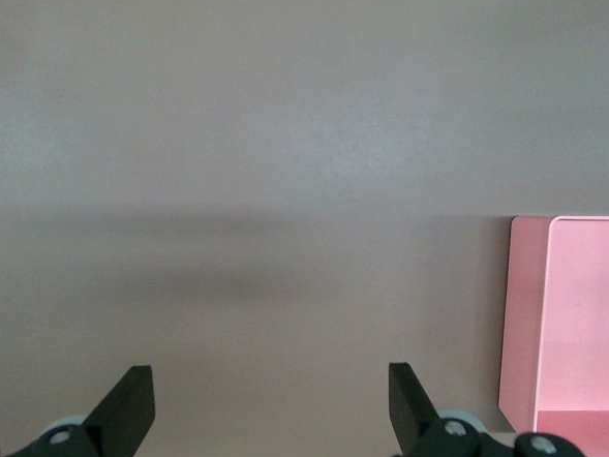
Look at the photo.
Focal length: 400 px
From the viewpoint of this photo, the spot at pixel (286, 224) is 568 millimeters away.
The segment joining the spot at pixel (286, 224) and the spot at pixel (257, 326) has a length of 154 millimeters.
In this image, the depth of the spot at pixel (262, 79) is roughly 544 millimeters.
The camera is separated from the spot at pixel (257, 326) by 582 millimeters.
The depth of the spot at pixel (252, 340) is 584 millimeters.
